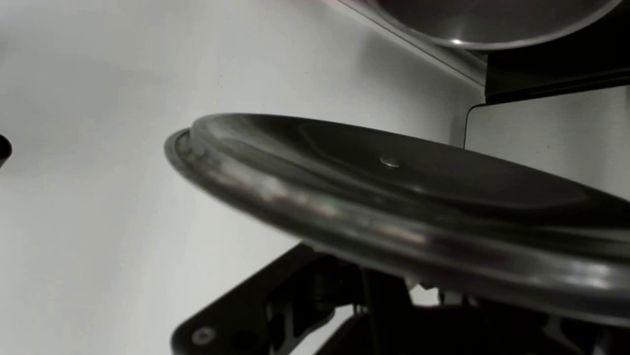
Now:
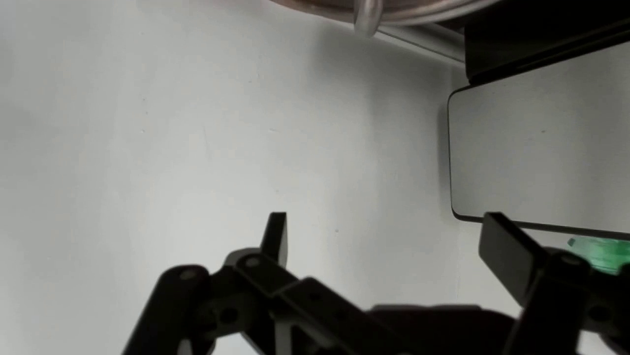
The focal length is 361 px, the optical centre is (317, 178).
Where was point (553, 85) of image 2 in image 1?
[559, 111]
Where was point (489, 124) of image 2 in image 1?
[501, 137]
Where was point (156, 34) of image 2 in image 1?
[235, 19]
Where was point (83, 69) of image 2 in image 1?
[173, 40]
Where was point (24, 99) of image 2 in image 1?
[122, 59]
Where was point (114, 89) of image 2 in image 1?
[196, 62]
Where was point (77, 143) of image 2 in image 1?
[160, 104]
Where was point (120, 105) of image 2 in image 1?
[199, 76]
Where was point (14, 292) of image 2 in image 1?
[93, 225]
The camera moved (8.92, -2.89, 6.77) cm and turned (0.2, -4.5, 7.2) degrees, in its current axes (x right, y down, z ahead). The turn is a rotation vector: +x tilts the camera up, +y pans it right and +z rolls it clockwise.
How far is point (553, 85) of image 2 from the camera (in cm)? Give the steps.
Same point in image 1: (559, 111)
Lens distortion: small
Corrected for the turn = (559, 111) rotated by (-0.2, 4.5, -7.2) degrees = (591, 75)
Shift in x = 591 - 553 = 38 px
Pixels from centre = 591 - 317 = 274 px
Depth = (focal length * move right - pixels from centre * move ahead) / shift = (361 * 8.92 - 274 * 6.77) / 38 = (3220.12 - 1854.98) / 38 = 1365.14 / 38 = 35.9 cm
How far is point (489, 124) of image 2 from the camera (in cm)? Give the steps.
Same point in image 1: (501, 137)
Lens distortion: small
Corrected for the turn = (501, 137) rotated by (-0.2, 4.5, -7.2) degrees = (531, 111)
Shift in x = 531 - 489 = 42 px
Pixels from centre = 531 - 317 = 214 px
Depth = (focal length * move right - pixels from centre * move ahead) / shift = (361 * 8.92 - 214 * 6.77) / 42 = (3220.12 - 1448.78) / 42 = 1771.34 / 42 = 42.2 cm
